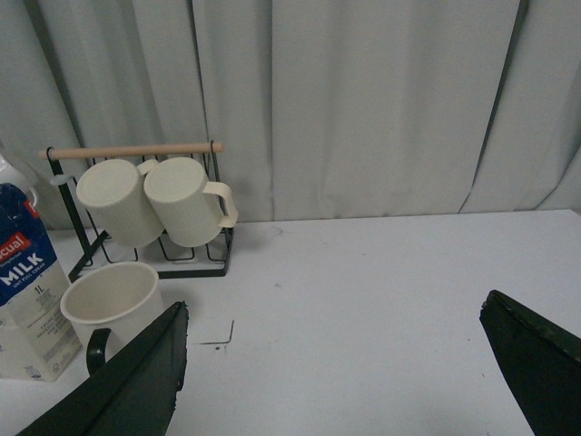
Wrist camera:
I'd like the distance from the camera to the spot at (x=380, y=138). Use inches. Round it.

22 in.

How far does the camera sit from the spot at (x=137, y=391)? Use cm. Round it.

It's 7 cm away.

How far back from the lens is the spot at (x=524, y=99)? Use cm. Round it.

Its depth is about 52 cm.

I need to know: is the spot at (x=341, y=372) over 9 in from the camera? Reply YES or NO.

YES.

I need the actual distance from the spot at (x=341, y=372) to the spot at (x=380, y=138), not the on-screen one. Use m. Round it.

Around 0.35 m.

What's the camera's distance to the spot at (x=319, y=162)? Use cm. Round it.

The camera is 57 cm from the spot at (x=319, y=162).

